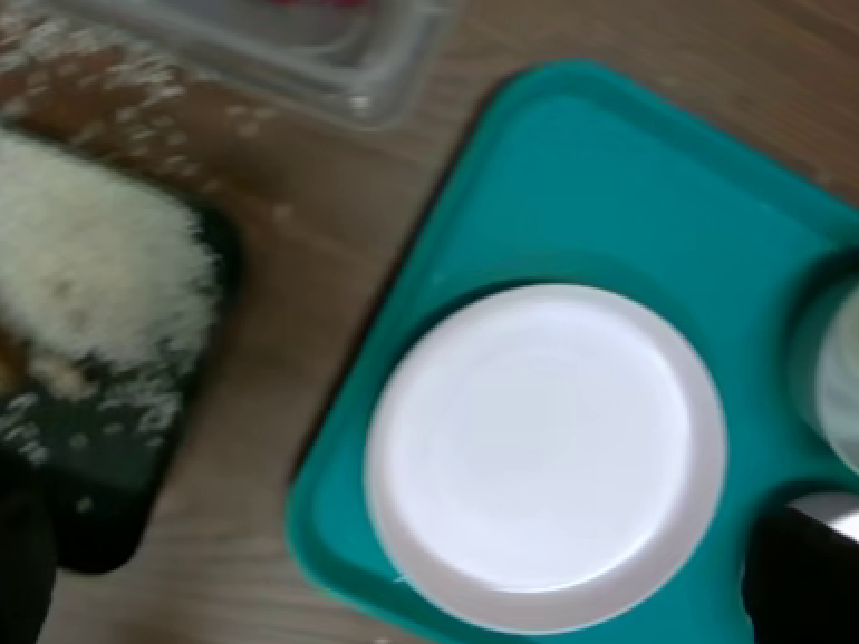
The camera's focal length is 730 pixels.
Is the pixel column number of the teal tray seen at column 607, row 197 higher than that of the image's centre column? Answer: yes
Which way should the camera turn, right or left, for the teal tray seen at column 607, row 197 to leave the frame before whatever is at the centre of the current view does? Answer: left
